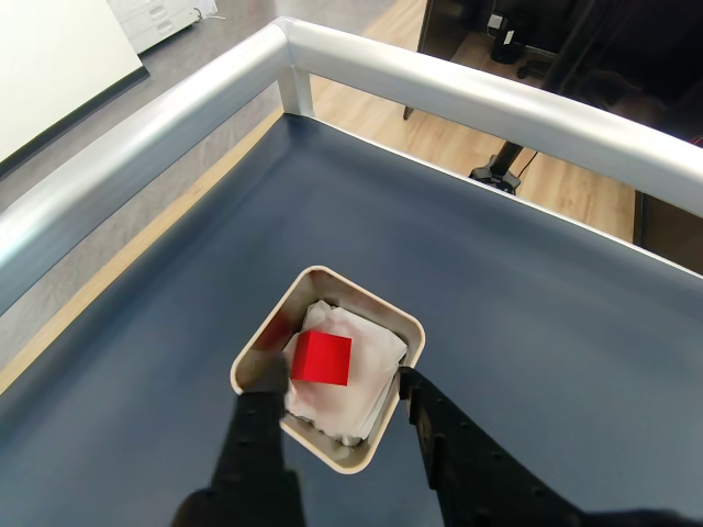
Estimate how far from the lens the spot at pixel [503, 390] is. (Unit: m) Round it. 0.20m.
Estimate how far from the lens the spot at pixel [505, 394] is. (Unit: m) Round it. 0.20m.
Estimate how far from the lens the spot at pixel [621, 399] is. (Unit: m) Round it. 0.20m.
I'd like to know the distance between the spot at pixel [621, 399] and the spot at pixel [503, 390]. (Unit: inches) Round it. That's roughly 4in.
